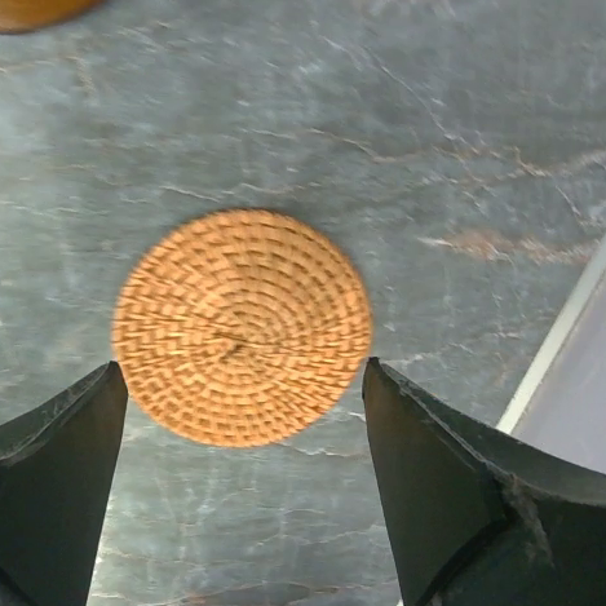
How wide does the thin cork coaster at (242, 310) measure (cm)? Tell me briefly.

Probably around 9.6 cm.

